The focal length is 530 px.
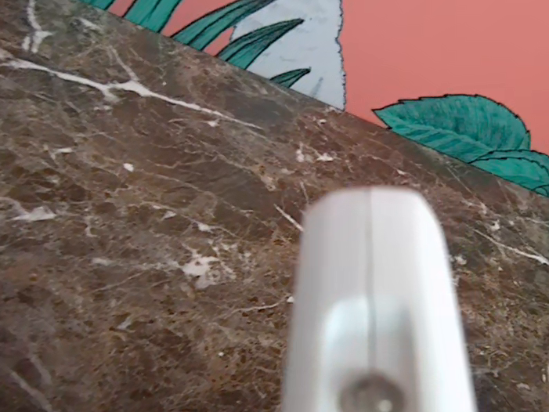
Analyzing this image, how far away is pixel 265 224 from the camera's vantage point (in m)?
0.41

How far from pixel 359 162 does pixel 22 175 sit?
286mm

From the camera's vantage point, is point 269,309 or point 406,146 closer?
point 269,309

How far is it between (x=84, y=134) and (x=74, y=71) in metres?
0.06

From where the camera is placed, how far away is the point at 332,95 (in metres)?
0.61

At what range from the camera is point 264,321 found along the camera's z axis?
343 millimetres

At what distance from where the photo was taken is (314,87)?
0.61m

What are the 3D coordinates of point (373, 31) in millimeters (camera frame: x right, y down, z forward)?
(107, -167, 574)

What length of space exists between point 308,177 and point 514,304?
0.760 ft

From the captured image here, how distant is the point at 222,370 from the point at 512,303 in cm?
31.2

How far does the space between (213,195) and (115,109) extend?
8.9 cm

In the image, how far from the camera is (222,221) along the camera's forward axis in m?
0.39

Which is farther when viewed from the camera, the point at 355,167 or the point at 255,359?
the point at 355,167

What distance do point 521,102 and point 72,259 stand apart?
55.0cm

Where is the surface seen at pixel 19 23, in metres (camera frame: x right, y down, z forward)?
(-0.171, -0.115, 0.443)

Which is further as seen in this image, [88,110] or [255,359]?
[88,110]

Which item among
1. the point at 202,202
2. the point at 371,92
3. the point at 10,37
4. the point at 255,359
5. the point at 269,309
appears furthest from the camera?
the point at 371,92

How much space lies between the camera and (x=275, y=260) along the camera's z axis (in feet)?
1.26

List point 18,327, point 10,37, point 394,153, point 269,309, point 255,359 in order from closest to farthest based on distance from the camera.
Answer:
point 18,327, point 255,359, point 269,309, point 10,37, point 394,153

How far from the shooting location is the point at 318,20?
1.842 ft

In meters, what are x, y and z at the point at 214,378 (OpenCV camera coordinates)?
(-0.032, 0.091, 0.300)

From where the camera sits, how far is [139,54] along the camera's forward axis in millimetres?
481

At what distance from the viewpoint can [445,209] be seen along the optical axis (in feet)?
1.78
